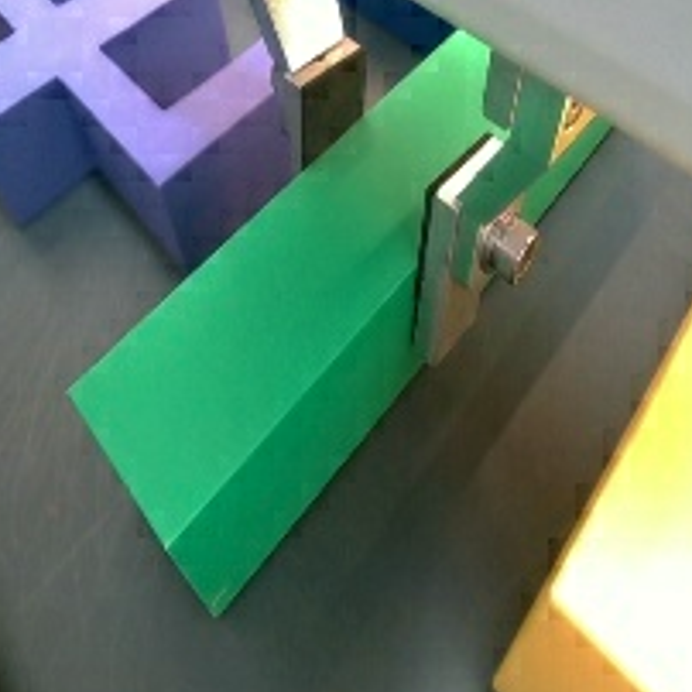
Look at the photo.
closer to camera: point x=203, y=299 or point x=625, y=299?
point x=203, y=299
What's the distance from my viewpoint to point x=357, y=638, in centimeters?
12.4 centimetres
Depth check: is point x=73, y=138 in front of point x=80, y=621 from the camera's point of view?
no
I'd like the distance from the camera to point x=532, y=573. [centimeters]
12.9 centimetres
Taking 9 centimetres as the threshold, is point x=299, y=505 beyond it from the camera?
yes
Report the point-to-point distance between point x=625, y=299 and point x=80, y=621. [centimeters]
16.8 centimetres
